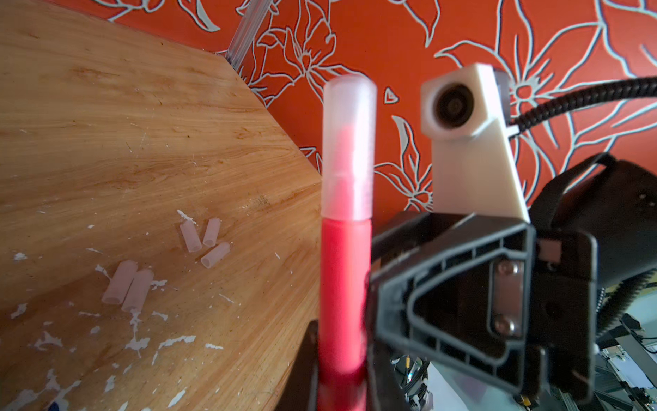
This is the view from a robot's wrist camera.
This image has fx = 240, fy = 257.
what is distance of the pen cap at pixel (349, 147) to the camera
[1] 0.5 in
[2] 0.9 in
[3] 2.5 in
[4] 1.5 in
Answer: 3
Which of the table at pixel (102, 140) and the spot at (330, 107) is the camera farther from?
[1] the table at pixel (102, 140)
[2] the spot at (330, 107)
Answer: 1
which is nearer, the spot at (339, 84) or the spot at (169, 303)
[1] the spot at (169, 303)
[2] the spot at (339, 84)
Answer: 2
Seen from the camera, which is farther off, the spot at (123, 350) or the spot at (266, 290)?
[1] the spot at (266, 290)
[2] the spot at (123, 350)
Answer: 1
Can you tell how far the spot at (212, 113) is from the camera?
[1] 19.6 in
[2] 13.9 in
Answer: 1
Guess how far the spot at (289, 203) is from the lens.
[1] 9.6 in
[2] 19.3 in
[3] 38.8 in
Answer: 2
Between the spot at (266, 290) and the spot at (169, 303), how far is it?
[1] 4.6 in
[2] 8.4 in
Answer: 1
